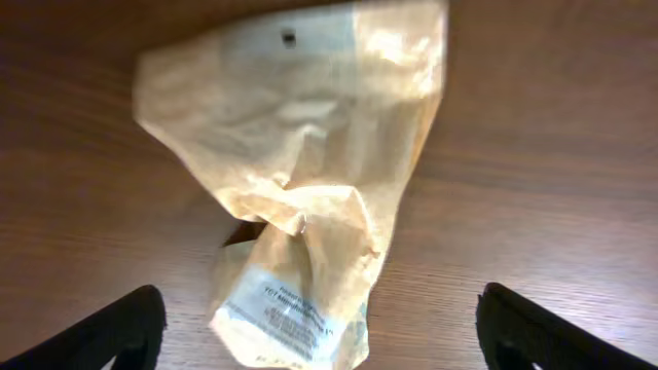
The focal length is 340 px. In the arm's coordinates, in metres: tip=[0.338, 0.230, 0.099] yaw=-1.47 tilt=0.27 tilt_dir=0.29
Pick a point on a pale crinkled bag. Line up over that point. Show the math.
Pale crinkled bag: at (289, 103)
Where the gripper would land: (333, 232)
Offset right in the image ≈ -0.023 m
Offset up in the image ≈ 0.060 m
Image right, in the arm's axes = (cos(yaw), sin(yaw)) = (cos(-1.47), sin(-1.47)) = (0.101, -0.995)
Image up, in the arm's axes = (-sin(yaw), cos(yaw)) = (0.995, 0.101)
Move = offset right × image right + offset up × image up = -0.023 × (0.101, -0.995) + 0.060 × (0.995, 0.101) = (0.057, 0.029) m
New position = tip + move = (0.338, 0.230) + (0.057, 0.029) = (0.395, 0.259) m
Length of the move = √(0.057² + 0.029²) = 0.064 m
Lined up before the move (within 0.02 m)? 0.064 ≥ 0.02, so no
